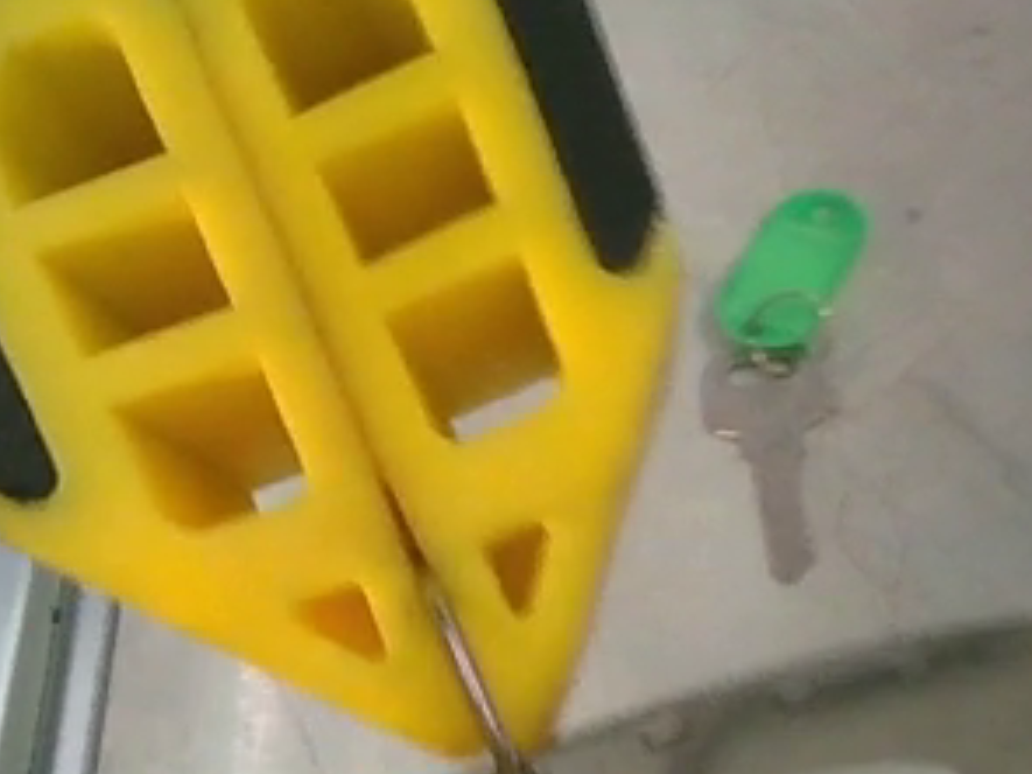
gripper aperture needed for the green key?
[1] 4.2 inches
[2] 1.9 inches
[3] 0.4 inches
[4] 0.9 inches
[4]
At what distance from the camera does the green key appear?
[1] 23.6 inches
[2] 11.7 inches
[2]
